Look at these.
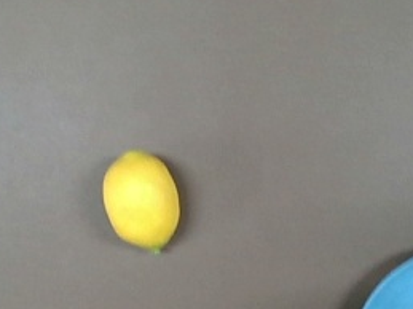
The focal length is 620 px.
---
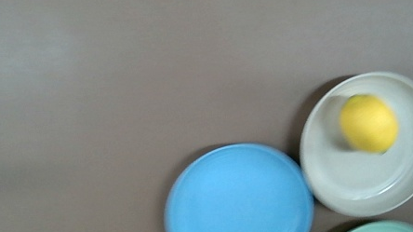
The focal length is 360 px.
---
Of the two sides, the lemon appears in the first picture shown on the left.
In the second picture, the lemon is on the right.
